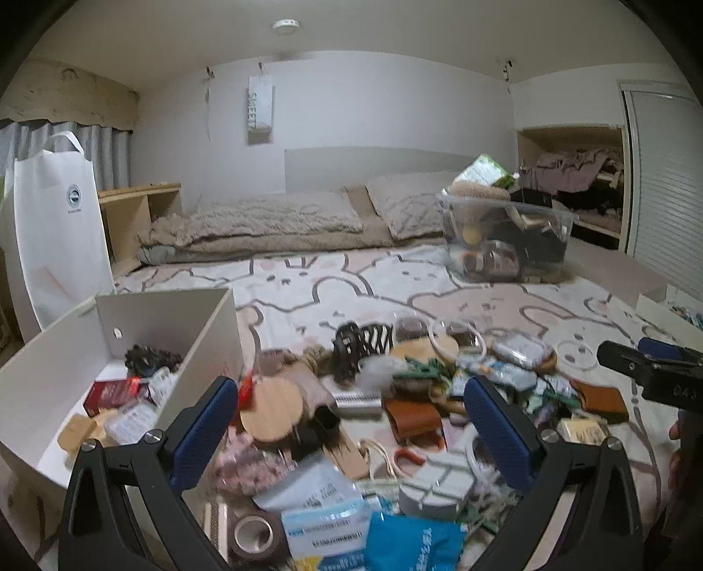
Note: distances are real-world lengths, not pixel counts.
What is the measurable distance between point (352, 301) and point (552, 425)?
41.7 centimetres

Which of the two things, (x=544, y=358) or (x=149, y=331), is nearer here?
(x=544, y=358)

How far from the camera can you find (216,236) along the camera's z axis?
0.815 meters

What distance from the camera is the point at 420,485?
0.499 ft

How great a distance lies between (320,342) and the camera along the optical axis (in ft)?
1.328

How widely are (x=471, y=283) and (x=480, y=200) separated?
7.87 inches

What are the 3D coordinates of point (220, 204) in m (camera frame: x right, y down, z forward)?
(-0.477, -0.362, 0.881)

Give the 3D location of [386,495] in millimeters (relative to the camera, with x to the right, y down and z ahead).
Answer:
(29, 147, 164)

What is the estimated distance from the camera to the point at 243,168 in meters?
1.134

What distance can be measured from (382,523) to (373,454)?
9.8 centimetres

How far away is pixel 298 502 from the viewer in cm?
14.8

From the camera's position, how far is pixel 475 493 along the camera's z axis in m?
0.142

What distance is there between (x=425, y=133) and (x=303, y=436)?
4.823 ft

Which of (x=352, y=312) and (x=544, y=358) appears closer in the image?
(x=544, y=358)

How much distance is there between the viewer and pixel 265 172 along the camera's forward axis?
116.3 centimetres

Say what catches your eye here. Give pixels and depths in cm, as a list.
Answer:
- bedding (272, 220): 88.3 cm
- white box (206, 347): 21.4 cm

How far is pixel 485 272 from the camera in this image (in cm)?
60.0

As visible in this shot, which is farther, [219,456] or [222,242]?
[222,242]
